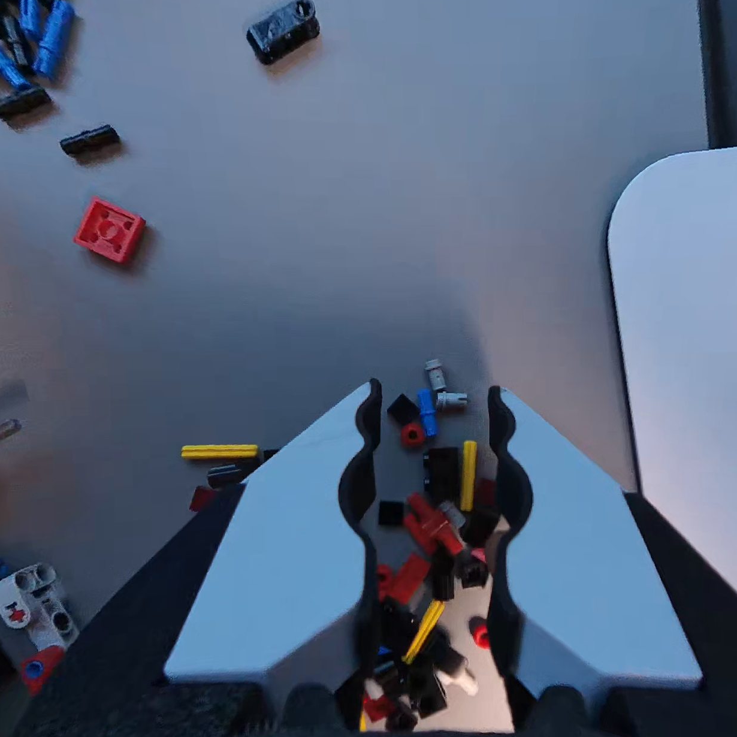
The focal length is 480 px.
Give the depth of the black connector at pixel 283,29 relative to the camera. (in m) 0.175 m.
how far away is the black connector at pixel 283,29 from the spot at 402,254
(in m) 0.077 m.
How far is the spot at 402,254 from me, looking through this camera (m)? 0.169 m.
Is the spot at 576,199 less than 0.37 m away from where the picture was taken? Yes.
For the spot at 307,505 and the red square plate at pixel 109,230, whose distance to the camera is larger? The red square plate at pixel 109,230.
